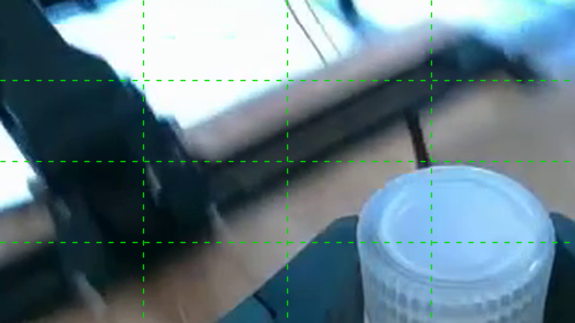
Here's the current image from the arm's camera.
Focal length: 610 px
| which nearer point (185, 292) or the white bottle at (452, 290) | white bottle at (452, 290) |
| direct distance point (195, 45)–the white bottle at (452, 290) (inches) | 100.7 |
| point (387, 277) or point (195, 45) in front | point (387, 277) |
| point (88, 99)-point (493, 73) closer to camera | point (88, 99) |
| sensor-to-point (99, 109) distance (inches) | 17.5 |
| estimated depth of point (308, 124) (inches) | 23.7 |
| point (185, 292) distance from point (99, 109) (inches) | 6.0 |
